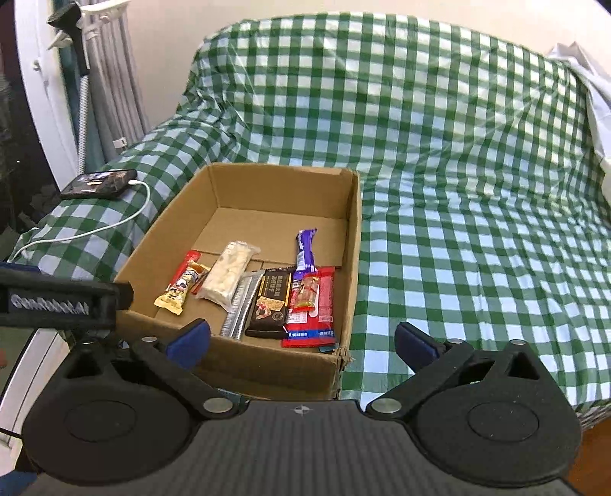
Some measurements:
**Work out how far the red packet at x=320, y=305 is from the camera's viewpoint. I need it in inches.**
14.2 inches

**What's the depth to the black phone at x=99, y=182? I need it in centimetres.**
38.8 centimetres

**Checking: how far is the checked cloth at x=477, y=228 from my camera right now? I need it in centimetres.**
52.1 centimetres

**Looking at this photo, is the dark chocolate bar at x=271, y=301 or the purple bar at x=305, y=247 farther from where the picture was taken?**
the purple bar

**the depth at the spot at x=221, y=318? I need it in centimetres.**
36.3 centimetres

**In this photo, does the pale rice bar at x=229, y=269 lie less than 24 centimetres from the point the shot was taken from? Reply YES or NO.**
NO

